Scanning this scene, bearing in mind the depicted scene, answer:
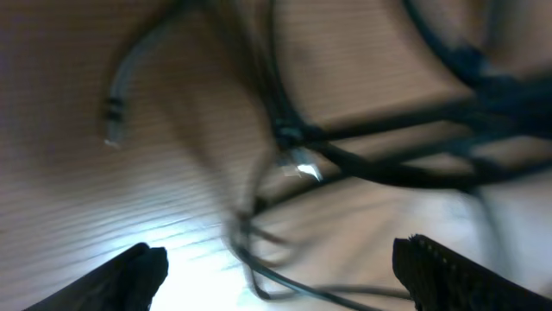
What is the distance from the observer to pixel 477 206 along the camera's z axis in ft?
0.88

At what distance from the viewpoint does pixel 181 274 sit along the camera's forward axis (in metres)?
0.16

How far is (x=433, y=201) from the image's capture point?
24.1 centimetres

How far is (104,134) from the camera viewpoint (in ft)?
0.47

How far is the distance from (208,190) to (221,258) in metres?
0.04

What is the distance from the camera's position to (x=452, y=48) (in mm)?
236

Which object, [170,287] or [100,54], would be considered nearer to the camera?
[100,54]

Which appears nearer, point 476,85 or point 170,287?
point 170,287

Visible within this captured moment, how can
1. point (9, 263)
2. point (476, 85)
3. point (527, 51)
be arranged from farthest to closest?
point (527, 51) → point (476, 85) → point (9, 263)

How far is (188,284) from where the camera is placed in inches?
6.49

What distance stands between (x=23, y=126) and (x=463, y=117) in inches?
12.13

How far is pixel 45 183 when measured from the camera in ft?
0.44

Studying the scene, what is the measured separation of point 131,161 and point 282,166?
0.09 meters

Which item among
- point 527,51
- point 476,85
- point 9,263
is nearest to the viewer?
point 9,263

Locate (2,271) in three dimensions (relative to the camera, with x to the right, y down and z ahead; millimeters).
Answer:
(-129, 54, 130)

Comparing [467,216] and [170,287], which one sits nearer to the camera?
[170,287]

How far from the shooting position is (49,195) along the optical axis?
0.443 feet

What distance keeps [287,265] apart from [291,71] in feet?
0.42

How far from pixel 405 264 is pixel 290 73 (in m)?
0.13

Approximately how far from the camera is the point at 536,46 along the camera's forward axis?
28.4 centimetres

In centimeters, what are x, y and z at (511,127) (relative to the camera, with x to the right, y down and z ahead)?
(23.4, -2.9, 27.7)

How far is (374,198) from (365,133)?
5.1 cm

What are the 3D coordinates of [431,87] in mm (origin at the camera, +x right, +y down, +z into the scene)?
(127, -56, 230)
